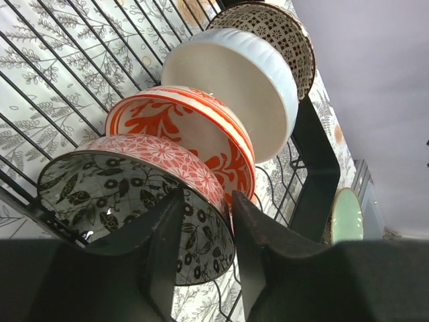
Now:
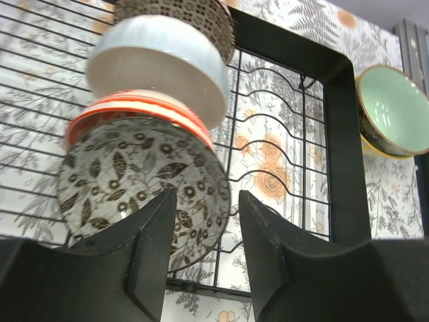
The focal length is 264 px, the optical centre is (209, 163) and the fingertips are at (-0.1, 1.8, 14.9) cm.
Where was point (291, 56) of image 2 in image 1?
[302, 137]
